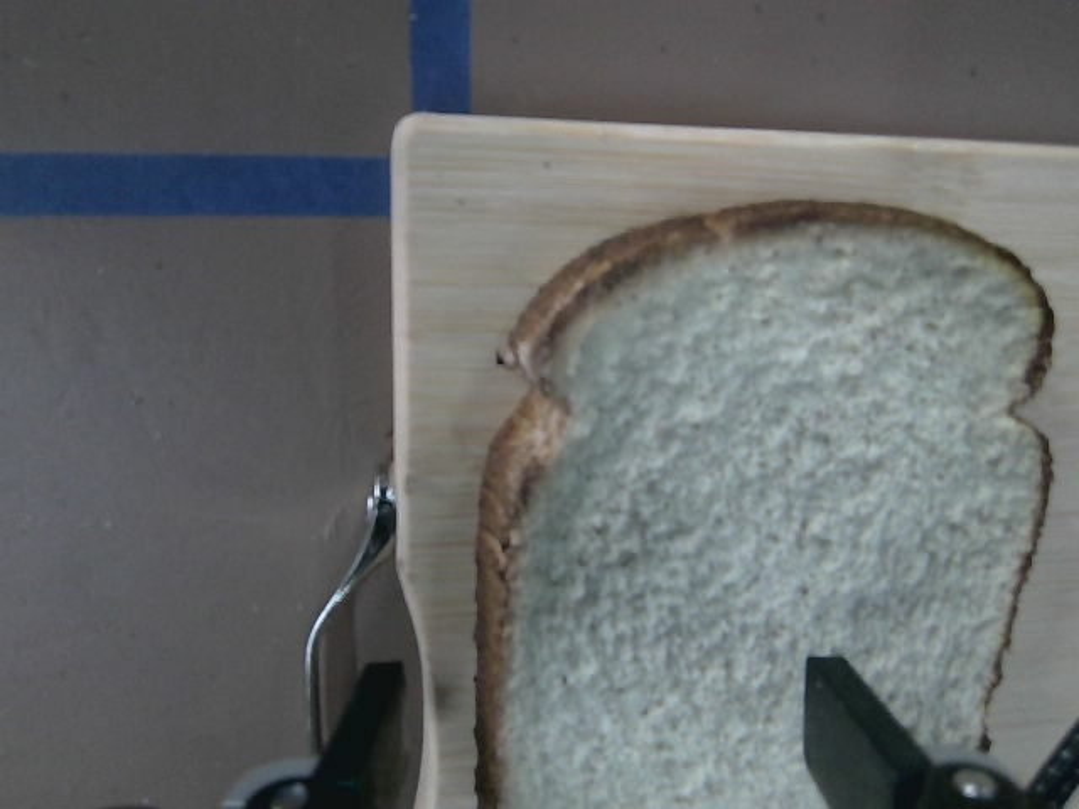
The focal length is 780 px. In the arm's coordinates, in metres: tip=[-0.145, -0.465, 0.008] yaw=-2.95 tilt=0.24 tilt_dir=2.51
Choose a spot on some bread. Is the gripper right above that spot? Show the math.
Bread: at (766, 459)
Going straight down, the gripper lands at: (602, 692)
Offset right in the image ≈ 0.026 m
Offset up in the image ≈ 0.054 m
Image right, in the arm's axes = (cos(yaw), sin(yaw)) = (cos(-2.95), sin(-2.95)) = (-0.982, -0.190)
Image up, in the arm's axes = (-sin(yaw), cos(yaw)) = (0.190, -0.982)
Move = offset right × image right + offset up × image up = 0.026 × (-0.982, -0.190) + 0.054 × (0.190, -0.982) = (-0.015, -0.058) m
Goal = tip + move = (-0.145, -0.465) + (-0.015, -0.058) = (-0.160, -0.523) m
Length of the move = √((-0.015)² + (-0.058)²) = 0.060 m
Lined up (within 0.02 m)? 0.060 ≥ 0.02, so no
